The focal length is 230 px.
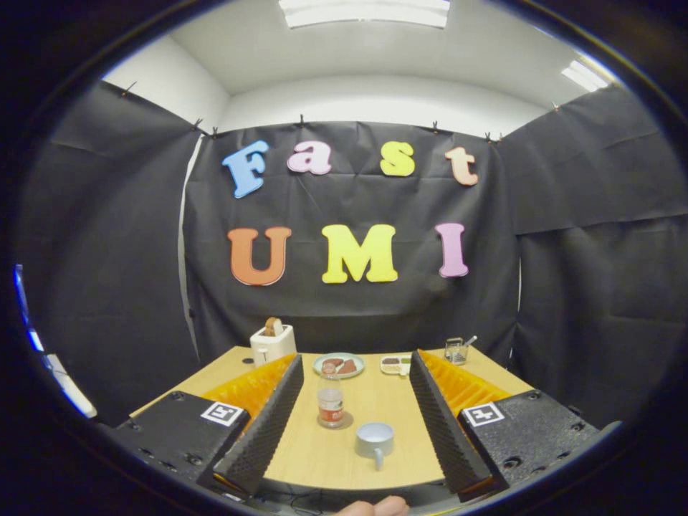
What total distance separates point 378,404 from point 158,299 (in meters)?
1.063

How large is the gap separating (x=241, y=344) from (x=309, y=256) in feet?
2.044

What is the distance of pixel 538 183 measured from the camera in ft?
2.937

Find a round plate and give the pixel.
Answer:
[337,365]

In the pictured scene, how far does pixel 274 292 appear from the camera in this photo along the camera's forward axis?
3.489ft

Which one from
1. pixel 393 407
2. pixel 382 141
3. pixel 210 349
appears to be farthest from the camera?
pixel 382 141

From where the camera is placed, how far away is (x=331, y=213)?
3.706ft

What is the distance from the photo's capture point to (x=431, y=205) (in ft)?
3.731

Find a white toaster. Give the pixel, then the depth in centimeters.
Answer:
[272,344], 72.8 centimeters

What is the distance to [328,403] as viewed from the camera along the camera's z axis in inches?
16.87

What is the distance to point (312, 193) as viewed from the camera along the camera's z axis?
113.7 centimetres

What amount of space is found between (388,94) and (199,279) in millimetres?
1859

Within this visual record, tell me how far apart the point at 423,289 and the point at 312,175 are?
0.868 m

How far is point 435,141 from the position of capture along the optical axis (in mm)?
1205

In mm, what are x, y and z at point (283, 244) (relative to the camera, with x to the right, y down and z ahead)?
(-290, -74, 1098)

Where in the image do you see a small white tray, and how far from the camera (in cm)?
(395, 365), 79.1 cm

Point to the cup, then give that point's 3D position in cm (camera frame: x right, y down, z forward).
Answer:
[374,439], at (5.2, 39.6, 31.3)

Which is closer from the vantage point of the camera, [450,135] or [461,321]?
[461,321]

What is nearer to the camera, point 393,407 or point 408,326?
point 393,407

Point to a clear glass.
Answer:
(456, 350)

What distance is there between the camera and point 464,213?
1.120m

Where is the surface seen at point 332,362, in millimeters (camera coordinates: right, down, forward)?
(-47, 456, 810)
